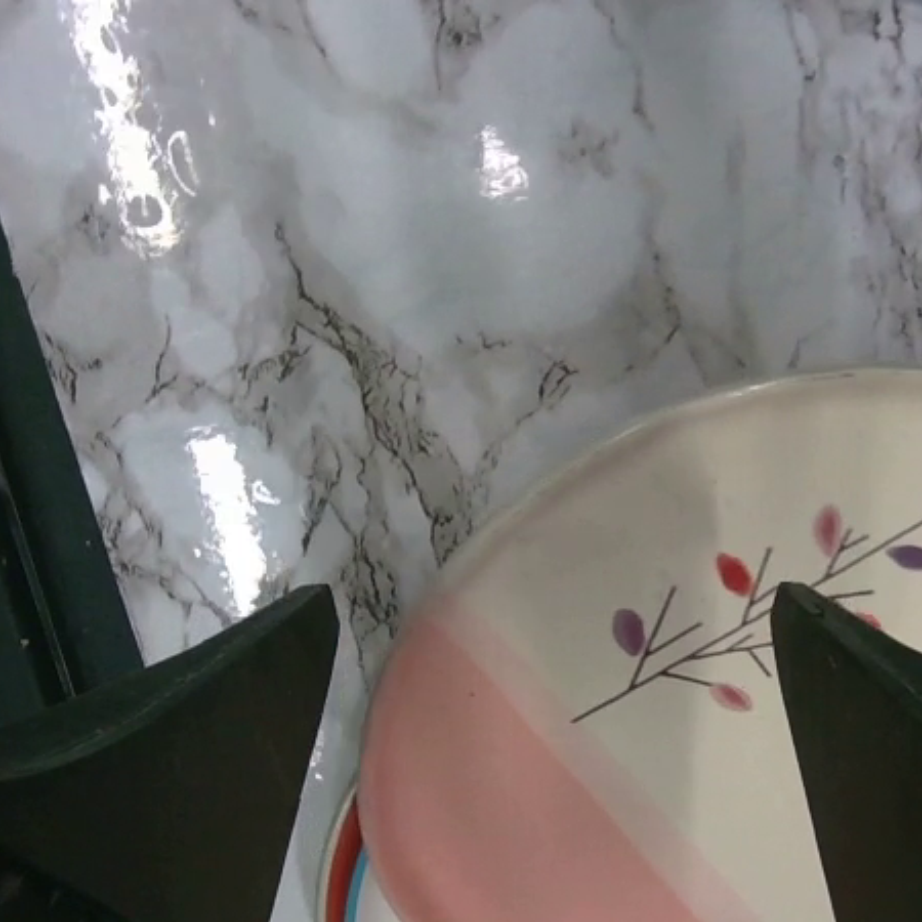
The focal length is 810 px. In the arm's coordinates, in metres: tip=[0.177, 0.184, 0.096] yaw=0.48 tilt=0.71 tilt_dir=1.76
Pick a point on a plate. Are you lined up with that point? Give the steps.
Plate: at (584, 800)
Spot straight below the gripper: (527, 566)
Gap right in the image ≈ 0.015 m
Gap up in the image ≈ -0.070 m
Image right, in the arm's axes = (cos(yaw), sin(yaw)) = (cos(0.48), sin(0.48)) = (0.887, 0.462)
Image up, in the arm's axes = (-sin(yaw), cos(yaw)) = (-0.462, 0.887)
Move = gap right × image right + gap up × image up = 0.015 × (0.887, 0.462) + (-0.070) × (-0.462, 0.887) = (0.046, -0.055) m
Goal = tip + move = (0.177, 0.184) + (0.046, -0.055) = (0.223, 0.129) m
Distance to move = √(0.046² + (-0.055)²) = 0.072 m
Lined up (within 0.02 m)? 0.072 ≥ 0.02, so no
